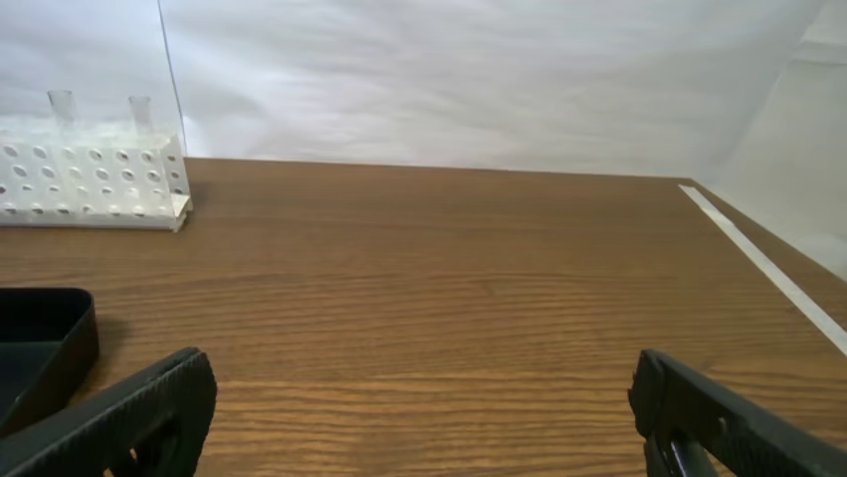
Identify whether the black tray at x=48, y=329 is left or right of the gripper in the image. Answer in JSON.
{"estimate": "left"}
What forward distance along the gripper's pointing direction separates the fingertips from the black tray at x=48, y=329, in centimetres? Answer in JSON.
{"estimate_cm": 15.7}
